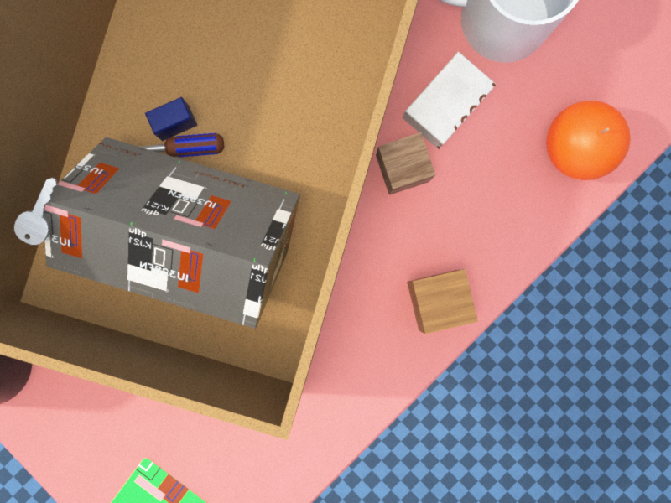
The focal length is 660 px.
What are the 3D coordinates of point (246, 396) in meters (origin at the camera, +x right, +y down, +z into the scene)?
(-0.061, 0.099, 0.448)

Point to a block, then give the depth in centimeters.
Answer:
(171, 119), 54.0 centimeters

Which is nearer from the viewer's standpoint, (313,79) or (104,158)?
(104,158)

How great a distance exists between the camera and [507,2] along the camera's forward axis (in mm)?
573

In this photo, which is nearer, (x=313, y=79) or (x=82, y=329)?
(x=82, y=329)

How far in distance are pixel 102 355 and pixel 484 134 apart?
1.177ft

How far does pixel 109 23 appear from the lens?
573 mm

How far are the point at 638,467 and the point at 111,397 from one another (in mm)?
1012

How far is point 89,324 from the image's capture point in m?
0.547

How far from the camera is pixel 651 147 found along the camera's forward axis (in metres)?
0.570

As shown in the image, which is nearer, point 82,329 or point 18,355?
point 18,355

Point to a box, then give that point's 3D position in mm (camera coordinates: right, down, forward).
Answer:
[448,101], at (94, -126, 548)

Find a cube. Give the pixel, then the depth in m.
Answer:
(442,301), 0.520 m

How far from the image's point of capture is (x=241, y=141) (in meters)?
0.568

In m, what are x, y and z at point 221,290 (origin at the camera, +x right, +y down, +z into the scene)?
(-0.082, 0.028, 0.471)

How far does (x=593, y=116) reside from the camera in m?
0.513

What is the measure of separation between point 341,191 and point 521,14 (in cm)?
22.1

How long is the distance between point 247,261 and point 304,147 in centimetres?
15.6

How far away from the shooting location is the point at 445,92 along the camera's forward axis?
0.548 metres

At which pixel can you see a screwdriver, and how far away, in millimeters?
(190, 145), 551 millimeters

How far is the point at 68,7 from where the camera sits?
498 millimetres
